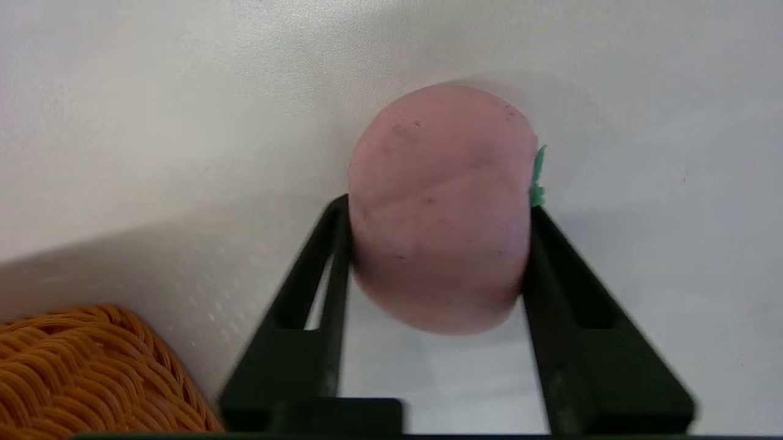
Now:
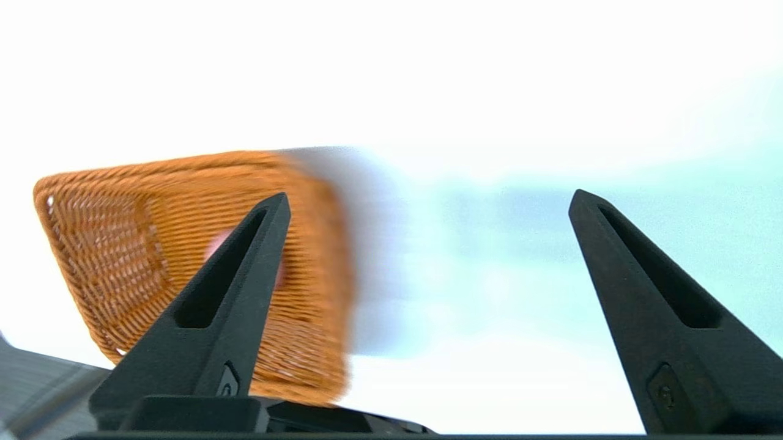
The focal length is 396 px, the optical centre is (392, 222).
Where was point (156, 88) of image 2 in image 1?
out of view
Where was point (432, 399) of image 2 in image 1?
out of view
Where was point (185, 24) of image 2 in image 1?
out of view
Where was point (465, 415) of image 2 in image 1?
out of view
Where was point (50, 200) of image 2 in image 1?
out of view
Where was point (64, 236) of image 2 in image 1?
out of view
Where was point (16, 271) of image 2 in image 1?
out of view
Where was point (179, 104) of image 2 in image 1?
out of view
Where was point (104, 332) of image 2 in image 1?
out of view
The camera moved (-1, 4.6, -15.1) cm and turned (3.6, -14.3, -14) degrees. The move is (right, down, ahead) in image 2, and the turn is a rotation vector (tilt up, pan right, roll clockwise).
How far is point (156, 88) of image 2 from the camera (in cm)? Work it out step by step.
Match in image 1: out of view, so can't triangulate
Depth by eye ≈ 40.8 cm
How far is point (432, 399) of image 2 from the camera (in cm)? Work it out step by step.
Match in image 1: out of view, so can't triangulate
Depth by eye ≈ 39.5 cm
